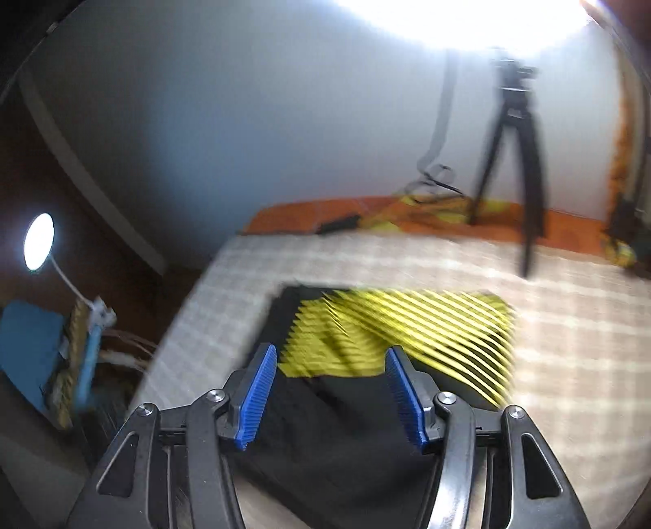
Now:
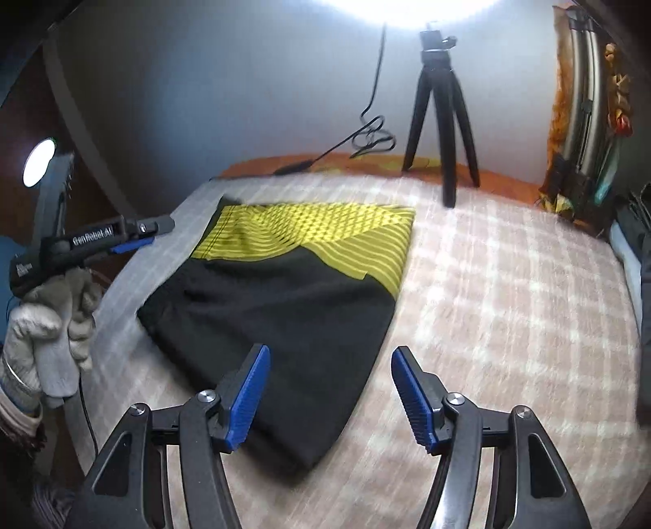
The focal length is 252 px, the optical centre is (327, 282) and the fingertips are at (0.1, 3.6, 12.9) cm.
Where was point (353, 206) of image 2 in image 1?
[443, 296]
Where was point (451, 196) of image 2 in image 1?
[528, 266]
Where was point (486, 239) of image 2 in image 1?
[567, 317]
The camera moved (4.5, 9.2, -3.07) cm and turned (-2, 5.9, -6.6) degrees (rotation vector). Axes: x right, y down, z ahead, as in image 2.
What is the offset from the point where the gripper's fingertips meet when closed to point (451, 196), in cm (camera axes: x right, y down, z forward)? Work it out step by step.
In image 1: (528, 266)
Lens distortion: too large to triangulate
Estimated depth ≈ 23.8 cm
Right of the camera ≈ 13.4 cm
Down from the camera ≈ -9.3 cm
From the fingertips = (right, down, depth) - fingertips = (13.4, -9.3, 23.8) - (0.1, 3.6, 12.9) = (13.3, -12.9, 10.9) cm
Between the fingers? no
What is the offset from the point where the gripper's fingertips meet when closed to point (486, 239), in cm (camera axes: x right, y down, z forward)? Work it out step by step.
In image 1: (567, 317)
Lens distortion: too large to triangulate
Estimated depth ≈ 20.0 cm
Right of the camera ≈ 15.0 cm
Down from the camera ≈ -4.1 cm
From the fingertips = (right, down, depth) - fingertips = (15.0, -4.1, 20.0) - (0.1, 3.6, 12.9) = (14.9, -7.7, 7.1) cm
Between the fingers? no
